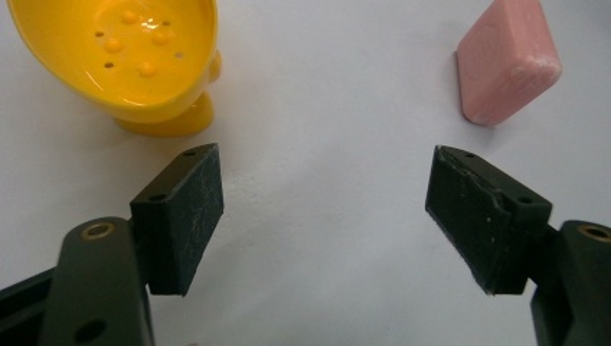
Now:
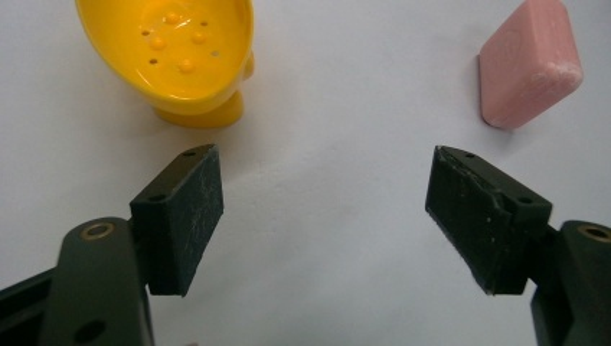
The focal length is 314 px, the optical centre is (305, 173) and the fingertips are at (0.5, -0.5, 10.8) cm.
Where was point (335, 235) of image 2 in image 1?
[319, 245]
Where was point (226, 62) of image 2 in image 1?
[191, 64]
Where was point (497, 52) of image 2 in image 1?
[475, 48]
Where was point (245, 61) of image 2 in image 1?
[210, 61]
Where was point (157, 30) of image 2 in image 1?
[113, 31]
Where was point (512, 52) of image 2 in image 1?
[490, 47]
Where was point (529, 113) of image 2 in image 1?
[510, 108]
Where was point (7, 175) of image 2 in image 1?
out of view
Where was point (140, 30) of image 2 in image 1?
[93, 31]
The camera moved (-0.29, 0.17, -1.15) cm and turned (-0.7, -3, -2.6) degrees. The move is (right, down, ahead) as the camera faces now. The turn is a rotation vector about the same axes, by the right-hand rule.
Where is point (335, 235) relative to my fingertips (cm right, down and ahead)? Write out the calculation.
Match in image 1: (319, 245)
Lens distortion: small
Corrected for the turn = (319, 245) rotated by (0.7, 3, 2.6) degrees = (332, 242)
Disparity in y = 242 - 235 = 7 px, too small to triangulate
Estimated depth ~ 16.2 cm
Right of the camera = (x - centre x) * depth / focal length = (335 - 305) * 16.2 / 314 = 1.5 cm
Down from the camera = (y - centre y) * depth / focal length = (235 - 173) * 16.2 / 314 = 3.2 cm
Offset = (right, down, depth) - fingertips = (1.5, 3.2, 16.2) - (0.5, -0.5, 10.8) = (1.0, 3.7, 5.4) cm
Between the fingers? no
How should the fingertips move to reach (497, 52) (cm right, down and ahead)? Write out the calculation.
Match in image 1: (475, 48)
Lens distortion: small
Corrected for the turn = (475, 48) rotated by (0.7, 3, 2.6) degrees = (504, 48)
Disparity in x = 504 - 497 = 7 px, too small to triangulate
Estimated depth ~ 21.8 cm
Right of the camera ~ 13.5 cm
Down from the camera ~ -8.5 cm
Offset = (right, down, depth) - fingertips = (13.5, -8.5, 21.8) - (0.5, -0.5, 10.8) = (13.0, -8.0, 11.0) cm
Between the fingers? no
